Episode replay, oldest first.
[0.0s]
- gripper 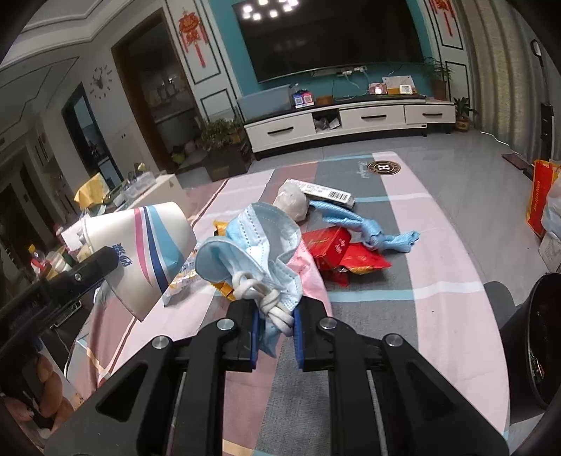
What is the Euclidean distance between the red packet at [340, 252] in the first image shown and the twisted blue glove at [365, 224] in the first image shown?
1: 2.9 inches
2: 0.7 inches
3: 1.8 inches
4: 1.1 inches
3
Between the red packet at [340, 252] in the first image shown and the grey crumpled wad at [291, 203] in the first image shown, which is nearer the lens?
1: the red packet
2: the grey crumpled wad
1
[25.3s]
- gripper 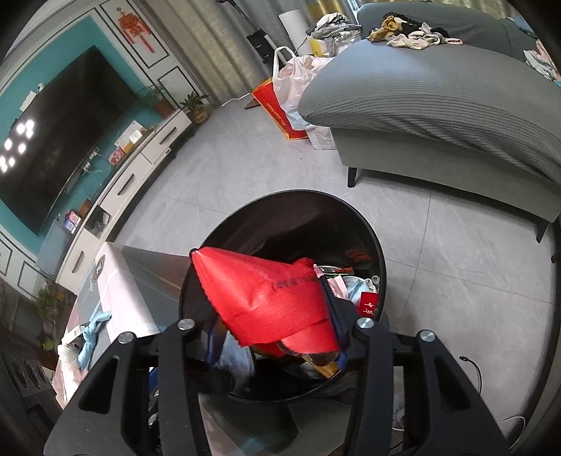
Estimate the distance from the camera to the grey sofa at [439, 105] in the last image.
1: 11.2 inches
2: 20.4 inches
1
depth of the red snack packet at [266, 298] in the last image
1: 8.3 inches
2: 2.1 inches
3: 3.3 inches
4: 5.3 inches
3
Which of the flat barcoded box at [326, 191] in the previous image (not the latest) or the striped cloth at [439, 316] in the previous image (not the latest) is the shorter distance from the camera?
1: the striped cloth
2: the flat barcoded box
1
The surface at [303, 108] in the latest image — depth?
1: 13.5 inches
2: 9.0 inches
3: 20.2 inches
3
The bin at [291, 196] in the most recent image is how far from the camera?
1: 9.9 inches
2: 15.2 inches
1
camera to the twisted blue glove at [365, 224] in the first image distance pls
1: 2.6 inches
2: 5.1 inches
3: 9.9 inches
3
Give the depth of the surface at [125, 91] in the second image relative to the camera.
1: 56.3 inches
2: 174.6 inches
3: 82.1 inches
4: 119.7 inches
1
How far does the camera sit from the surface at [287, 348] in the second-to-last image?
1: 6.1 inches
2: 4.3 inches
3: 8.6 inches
3
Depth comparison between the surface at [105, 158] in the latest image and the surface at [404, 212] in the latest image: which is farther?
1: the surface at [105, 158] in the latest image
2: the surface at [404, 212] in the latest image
1
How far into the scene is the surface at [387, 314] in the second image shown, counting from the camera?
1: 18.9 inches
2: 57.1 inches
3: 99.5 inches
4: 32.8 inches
1
